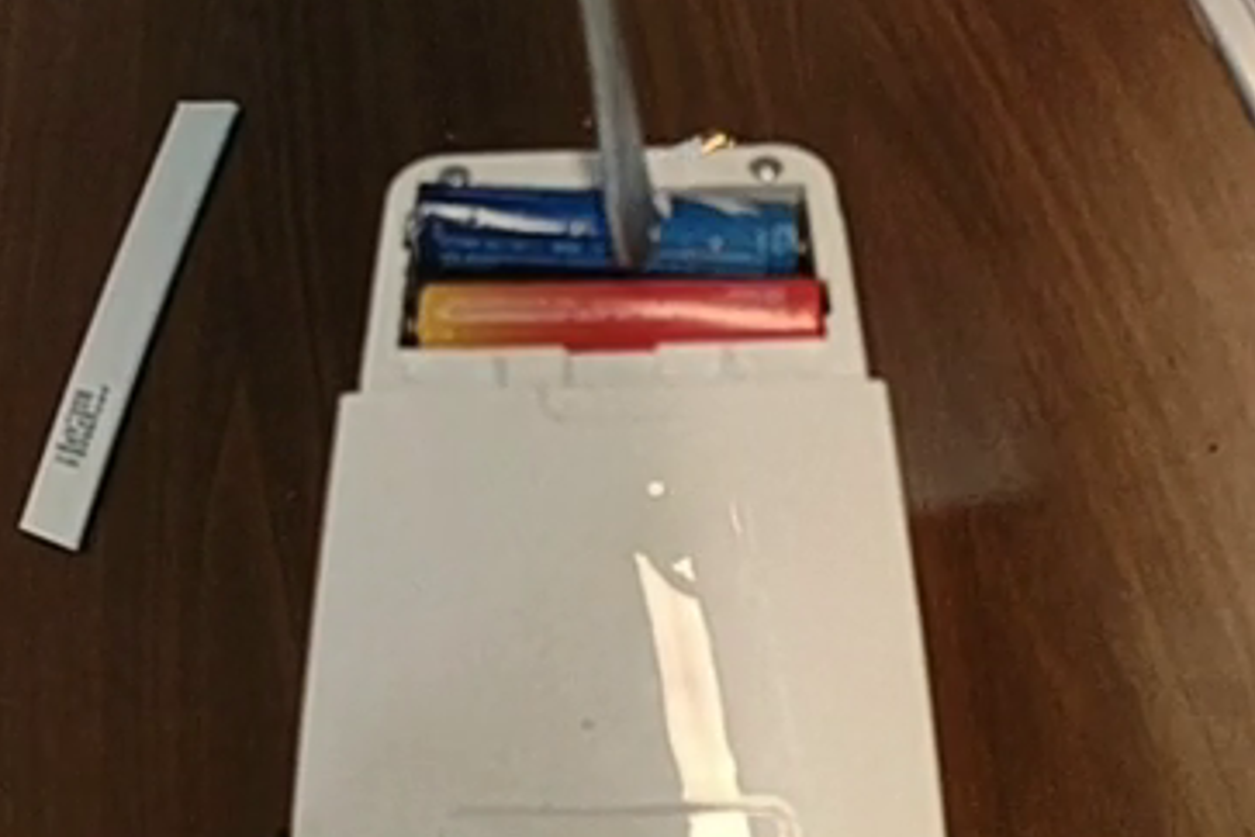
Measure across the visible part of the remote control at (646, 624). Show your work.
Actual size: about 5.3 cm
Opposite edges: (312, 624), (921, 624)
Size in the image = 921 - 312 = 609 px
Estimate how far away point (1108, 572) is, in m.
0.212
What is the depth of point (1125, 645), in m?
0.205
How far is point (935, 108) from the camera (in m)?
0.265
